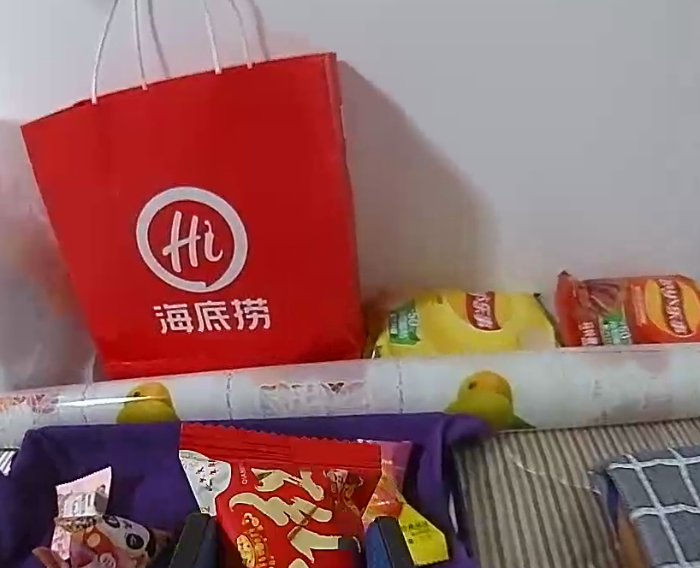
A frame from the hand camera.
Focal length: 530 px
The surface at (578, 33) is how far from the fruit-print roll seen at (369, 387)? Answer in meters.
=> Around 0.354 m
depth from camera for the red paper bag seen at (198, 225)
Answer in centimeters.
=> Around 36.3 cm
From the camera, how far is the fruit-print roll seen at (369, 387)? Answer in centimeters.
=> Around 36.2 cm
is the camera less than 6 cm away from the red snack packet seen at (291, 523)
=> No
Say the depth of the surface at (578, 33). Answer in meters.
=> Around 0.396 m
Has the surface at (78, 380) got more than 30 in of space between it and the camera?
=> No
